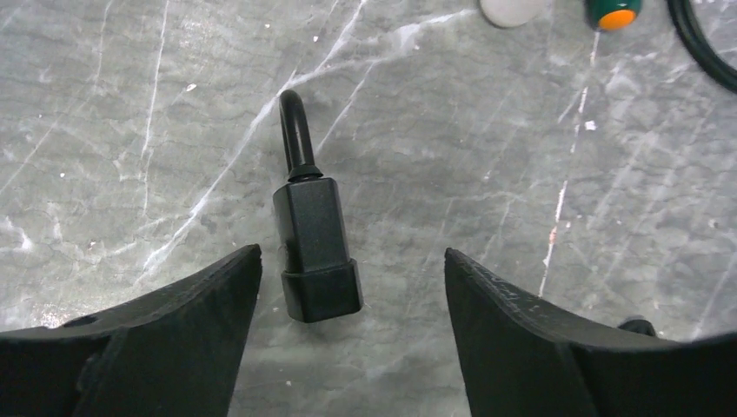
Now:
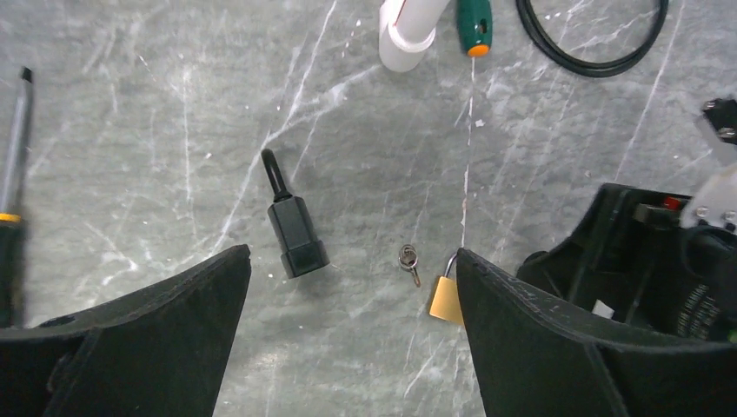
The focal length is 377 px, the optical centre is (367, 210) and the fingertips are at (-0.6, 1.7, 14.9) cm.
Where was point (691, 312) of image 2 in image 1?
out of view
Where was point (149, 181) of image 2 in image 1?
[82, 107]
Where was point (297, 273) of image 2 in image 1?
[313, 315]
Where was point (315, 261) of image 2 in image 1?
[345, 300]
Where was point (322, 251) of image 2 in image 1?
[357, 283]
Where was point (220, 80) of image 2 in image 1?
out of view
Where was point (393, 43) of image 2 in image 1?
out of view
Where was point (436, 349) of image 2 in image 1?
out of view
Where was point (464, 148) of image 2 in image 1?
[565, 156]
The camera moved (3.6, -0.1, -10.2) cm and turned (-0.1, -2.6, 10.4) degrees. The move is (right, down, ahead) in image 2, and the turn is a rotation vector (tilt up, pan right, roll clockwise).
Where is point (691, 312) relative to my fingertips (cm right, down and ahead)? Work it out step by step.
In image 1: out of view, so can't triangulate
Depth: about 17.5 cm
Right of the camera: about 15.3 cm
Down from the camera: about 4.8 cm
Offset = (right, down, depth) - fingertips = (15.3, 4.8, 17.5) - (-0.6, 1.7, 14.9) = (15.9, 3.1, 2.6) cm
Between the fingers? no
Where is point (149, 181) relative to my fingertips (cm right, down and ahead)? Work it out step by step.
In image 1: (82, 107)
Lens distortion: small
Without the rotation = (82, 107) rotated by (0.1, 2.6, -10.4) degrees = (95, 160)
Shift in x = 95 - 149 = -54 px
Pixels from centre = 95 - 367 = -272 px
Depth = (focal length * move right - pixels from centre * move ahead) / shift = (377 * 3.6 - (-272) * (-10.2)) / (-54) = (1357.2 - 2774.4) / (-54) = -1417.2 / (-54) = 26.2 cm
Right of the camera: about -15.4 cm
Down from the camera: about -2.1 cm
Offset = (right, down, depth) - fingertips = (-15.4, -2.1, 26.2) - (-0.6, 1.7, 14.9) = (-14.8, -3.8, 11.3) cm
Between the fingers? no
